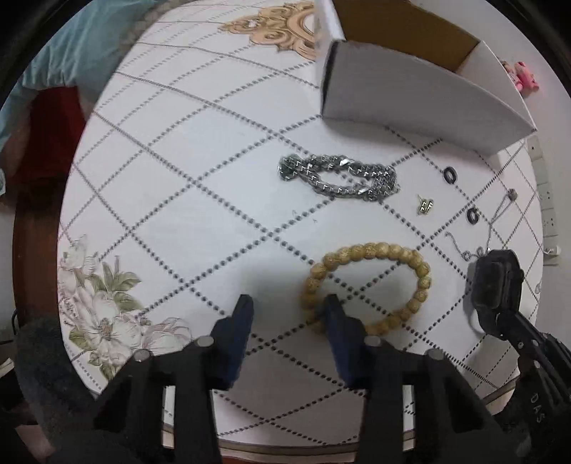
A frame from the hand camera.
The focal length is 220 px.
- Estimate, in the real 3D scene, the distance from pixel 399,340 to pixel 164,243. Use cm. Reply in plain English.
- The direct distance between pixel 399,340 and pixel 164,243 works out to 17.5 cm.
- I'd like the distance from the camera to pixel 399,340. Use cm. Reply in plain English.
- The range from the camera to pixel 399,340 is 12.6 cm.
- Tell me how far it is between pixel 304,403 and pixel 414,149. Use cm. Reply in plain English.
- The distance of pixel 304,403 from pixel 414,149 is about 20.2 cm.
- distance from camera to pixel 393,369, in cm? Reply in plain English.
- The z-distance from the camera to pixel 393,369 is 6.1 cm.
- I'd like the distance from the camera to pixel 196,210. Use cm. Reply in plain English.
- Pixel 196,210 appears at a camera distance of 13.4 cm.
